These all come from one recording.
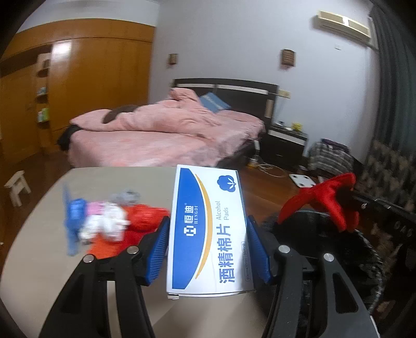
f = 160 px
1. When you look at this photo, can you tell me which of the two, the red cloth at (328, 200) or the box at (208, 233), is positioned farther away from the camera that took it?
The red cloth is more distant.
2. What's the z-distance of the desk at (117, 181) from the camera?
1.4 ft from the camera.
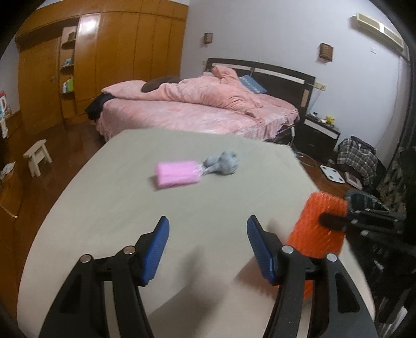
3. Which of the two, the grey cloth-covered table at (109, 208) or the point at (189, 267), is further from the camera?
I'd go with the grey cloth-covered table at (109, 208).
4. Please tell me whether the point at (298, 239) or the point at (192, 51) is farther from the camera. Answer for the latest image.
Looks like the point at (192, 51).
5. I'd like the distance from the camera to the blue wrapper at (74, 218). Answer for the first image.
Its depth is about 0.6 ft.
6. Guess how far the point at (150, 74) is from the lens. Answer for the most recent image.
It's roughly 8.5 ft from the lens.
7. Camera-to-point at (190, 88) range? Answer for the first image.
8.1 ft, roughly.
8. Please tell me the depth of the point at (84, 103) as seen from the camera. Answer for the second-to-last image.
It's about 6.6 ft away.
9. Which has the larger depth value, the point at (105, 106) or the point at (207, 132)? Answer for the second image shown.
Farther: the point at (105, 106)
